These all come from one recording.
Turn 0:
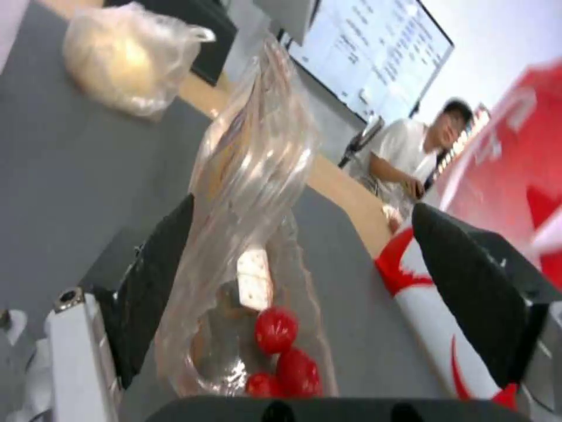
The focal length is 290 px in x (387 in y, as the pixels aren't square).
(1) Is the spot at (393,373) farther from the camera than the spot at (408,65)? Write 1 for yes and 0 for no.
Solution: 0
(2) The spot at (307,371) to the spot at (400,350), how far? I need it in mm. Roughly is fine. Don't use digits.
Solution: two hundred one millimetres
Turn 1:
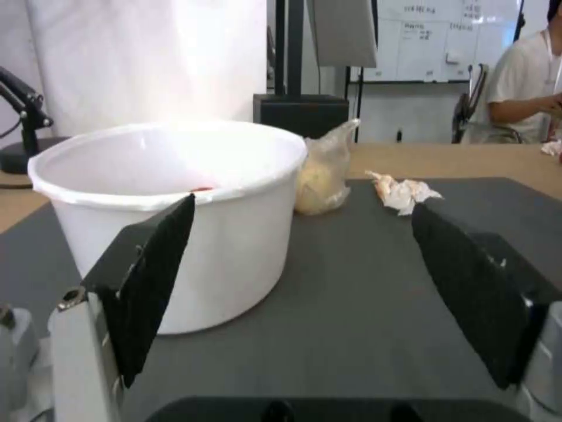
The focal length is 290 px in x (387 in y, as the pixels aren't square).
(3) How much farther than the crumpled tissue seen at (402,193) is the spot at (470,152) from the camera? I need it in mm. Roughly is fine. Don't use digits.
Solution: three hundred nine millimetres
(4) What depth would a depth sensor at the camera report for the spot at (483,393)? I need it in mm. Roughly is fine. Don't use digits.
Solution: one hundred seventy-seven millimetres
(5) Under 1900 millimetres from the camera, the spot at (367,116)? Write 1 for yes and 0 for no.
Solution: 0
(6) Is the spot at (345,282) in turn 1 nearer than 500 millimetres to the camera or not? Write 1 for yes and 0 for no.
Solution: 1
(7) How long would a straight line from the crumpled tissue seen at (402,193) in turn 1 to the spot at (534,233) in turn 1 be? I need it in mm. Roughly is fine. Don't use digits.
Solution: one hundred fifty-six millimetres
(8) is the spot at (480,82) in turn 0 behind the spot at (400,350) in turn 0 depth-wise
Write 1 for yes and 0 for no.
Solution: 1
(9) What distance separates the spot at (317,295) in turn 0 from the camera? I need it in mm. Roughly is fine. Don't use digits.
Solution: two hundred eighty millimetres
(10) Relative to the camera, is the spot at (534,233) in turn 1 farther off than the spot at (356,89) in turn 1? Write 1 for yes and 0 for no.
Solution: 0
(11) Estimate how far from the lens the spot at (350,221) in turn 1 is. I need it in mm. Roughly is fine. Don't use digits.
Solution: three hundred sixty-one millimetres
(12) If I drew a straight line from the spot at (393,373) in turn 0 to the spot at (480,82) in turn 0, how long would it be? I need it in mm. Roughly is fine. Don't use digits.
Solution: three thousand four hundred thirteen millimetres
